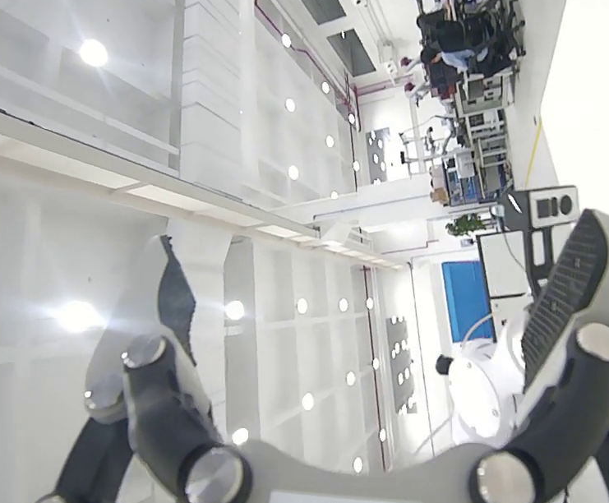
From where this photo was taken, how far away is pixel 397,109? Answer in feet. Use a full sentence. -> Along the camera's viewing axis, pixel 397,109 is 20.2 feet out.
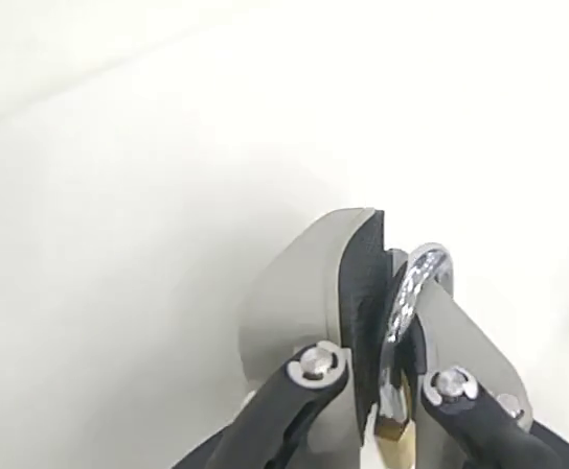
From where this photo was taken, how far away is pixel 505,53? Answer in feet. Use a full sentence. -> Along the camera's viewing axis, pixel 505,53 is 0.6 feet out.
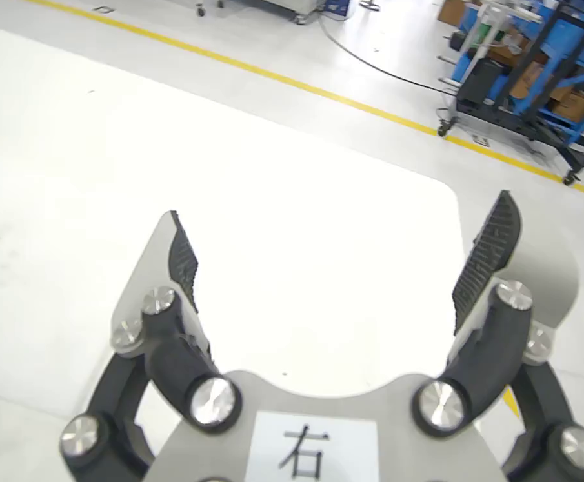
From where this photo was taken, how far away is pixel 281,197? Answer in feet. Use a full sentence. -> Along the camera's viewing axis, pixel 281,197 is 1.3 feet out.
